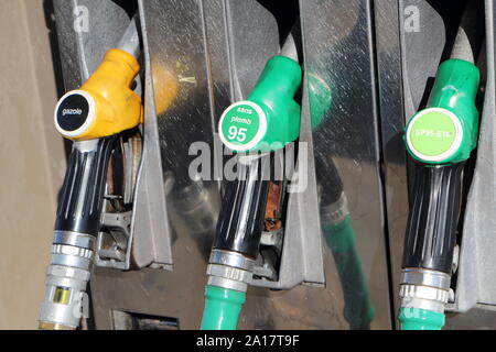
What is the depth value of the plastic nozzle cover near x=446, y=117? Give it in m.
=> 1.229 m
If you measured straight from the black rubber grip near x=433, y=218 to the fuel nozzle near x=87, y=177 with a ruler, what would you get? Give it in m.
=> 0.433 m
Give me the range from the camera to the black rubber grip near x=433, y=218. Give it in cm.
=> 126.0 cm
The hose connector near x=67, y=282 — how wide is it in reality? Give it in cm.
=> 4.9 cm
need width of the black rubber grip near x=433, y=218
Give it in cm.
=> 5.4 cm
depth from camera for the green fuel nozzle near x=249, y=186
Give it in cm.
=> 134.8 cm
